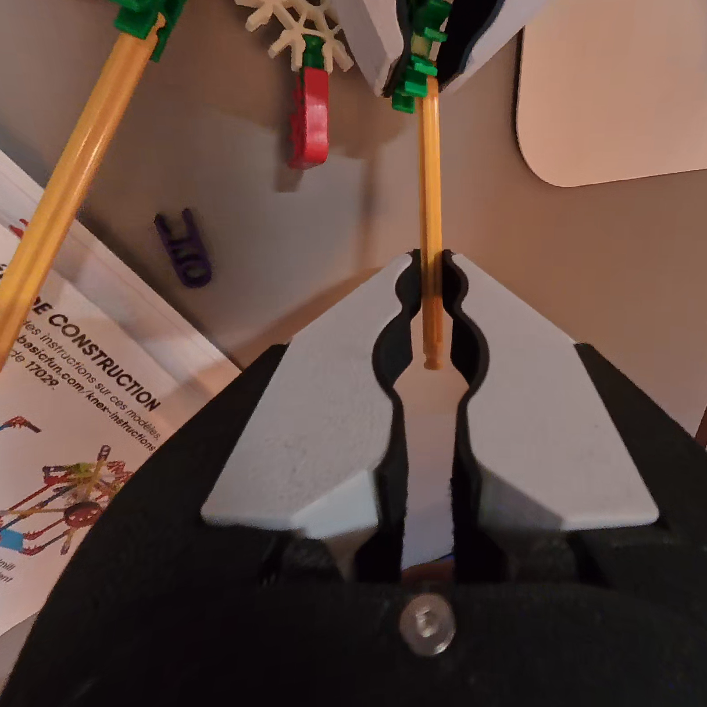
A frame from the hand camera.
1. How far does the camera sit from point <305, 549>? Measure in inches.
2.5 inches
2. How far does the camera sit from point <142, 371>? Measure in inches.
5.9 inches
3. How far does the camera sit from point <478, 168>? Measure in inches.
6.4 inches
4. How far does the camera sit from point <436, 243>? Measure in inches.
5.0 inches
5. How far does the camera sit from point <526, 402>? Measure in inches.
3.1 inches
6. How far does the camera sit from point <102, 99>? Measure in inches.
4.0 inches
